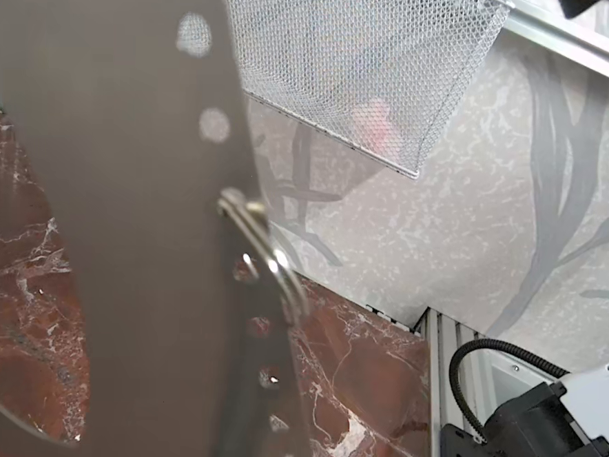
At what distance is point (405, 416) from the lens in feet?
1.71

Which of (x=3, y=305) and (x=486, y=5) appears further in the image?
(x=486, y=5)

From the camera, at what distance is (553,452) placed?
0.35 metres

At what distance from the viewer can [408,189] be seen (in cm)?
66.3

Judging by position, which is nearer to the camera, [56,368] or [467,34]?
[56,368]

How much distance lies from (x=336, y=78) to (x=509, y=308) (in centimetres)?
39.6

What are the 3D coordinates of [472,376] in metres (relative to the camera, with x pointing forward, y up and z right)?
(0.623, -0.185, 0.219)

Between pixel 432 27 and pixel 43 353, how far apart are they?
51.8cm

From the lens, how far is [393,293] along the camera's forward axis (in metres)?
0.73

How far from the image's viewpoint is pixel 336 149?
664 mm

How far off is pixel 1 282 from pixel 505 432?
475 mm

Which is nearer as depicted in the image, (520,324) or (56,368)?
(56,368)

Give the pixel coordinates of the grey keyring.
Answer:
(108, 135)

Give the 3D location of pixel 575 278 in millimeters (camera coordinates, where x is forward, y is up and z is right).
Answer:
(663, -66, 365)

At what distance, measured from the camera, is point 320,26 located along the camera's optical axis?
600mm

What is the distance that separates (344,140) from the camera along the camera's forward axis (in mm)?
529

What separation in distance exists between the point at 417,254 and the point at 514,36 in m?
0.28

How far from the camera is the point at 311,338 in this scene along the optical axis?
22.01 inches
